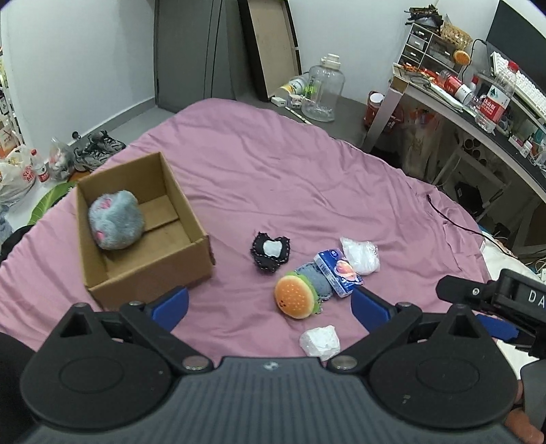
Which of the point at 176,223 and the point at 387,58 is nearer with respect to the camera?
the point at 176,223

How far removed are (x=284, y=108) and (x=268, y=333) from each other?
715 millimetres

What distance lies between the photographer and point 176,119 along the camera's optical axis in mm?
585

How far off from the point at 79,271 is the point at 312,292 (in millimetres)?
349

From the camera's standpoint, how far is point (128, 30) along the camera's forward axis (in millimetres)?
947

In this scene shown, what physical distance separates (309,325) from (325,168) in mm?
353

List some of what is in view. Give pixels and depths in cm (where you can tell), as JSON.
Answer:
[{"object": "cardboard box", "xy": [191, 259], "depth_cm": 27.9}, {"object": "crumpled white tissue", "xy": [320, 341], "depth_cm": 27.8}, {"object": "cluttered desk", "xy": [477, 102]}, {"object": "blue tissue pack", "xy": [338, 273], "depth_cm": 33.7}, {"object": "burger plush", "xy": [295, 295], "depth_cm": 30.6}, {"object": "grey plush", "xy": [116, 220], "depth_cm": 30.5}]

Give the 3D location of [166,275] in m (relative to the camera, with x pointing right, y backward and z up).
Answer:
(-0.120, -0.272, -0.055)

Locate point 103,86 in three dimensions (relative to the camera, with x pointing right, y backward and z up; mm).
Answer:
(-958, -1055, 807)

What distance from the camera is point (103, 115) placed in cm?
117.6

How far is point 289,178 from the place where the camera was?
49.5cm

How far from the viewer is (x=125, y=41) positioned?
98.2 centimetres

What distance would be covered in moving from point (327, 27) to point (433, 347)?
3.782 ft

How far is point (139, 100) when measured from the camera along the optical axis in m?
1.377

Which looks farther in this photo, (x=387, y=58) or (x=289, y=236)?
(x=387, y=58)

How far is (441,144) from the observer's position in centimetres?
77.2

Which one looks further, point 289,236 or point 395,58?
point 395,58

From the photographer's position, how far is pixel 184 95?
1377mm
